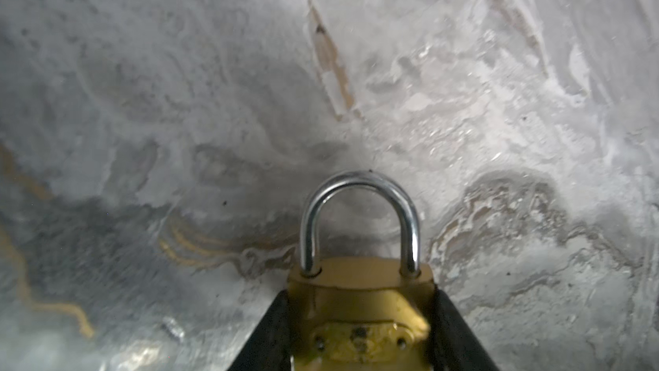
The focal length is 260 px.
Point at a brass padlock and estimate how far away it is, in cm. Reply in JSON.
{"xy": [359, 299], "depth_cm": 7.8}
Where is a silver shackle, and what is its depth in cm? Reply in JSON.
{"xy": [409, 225], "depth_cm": 8.5}
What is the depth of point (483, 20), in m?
0.157
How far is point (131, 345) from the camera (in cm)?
9.4
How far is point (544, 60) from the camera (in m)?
0.178
